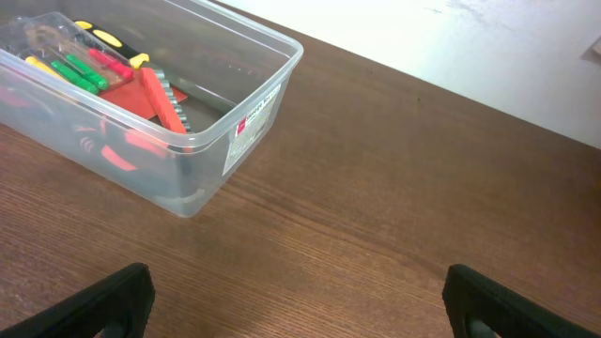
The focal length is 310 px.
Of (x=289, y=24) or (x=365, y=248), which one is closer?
(x=365, y=248)

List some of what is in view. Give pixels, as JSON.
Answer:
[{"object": "container", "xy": [281, 56]}]

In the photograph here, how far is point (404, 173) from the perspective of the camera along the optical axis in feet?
1.21

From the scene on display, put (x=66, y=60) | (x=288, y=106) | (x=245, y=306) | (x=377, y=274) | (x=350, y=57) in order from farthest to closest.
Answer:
(x=350, y=57), (x=288, y=106), (x=66, y=60), (x=377, y=274), (x=245, y=306)

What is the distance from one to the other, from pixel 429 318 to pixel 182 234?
0.21 meters

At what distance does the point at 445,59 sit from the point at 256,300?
53.2 centimetres

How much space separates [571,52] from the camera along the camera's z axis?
49.4cm

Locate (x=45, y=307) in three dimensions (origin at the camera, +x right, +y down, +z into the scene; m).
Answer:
(-0.154, 0.085, 0.184)

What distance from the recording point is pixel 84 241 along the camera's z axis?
0.22 m

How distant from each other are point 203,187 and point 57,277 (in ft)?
0.35

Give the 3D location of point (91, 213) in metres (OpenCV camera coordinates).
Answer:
(-0.158, 0.035, 0.231)

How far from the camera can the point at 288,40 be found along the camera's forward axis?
29.5 cm

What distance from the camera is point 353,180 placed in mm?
335

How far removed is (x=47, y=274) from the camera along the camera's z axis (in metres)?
0.20

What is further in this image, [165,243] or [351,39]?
[351,39]

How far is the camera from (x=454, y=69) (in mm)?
556

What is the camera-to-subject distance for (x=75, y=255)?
208 millimetres

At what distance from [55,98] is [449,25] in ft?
1.83
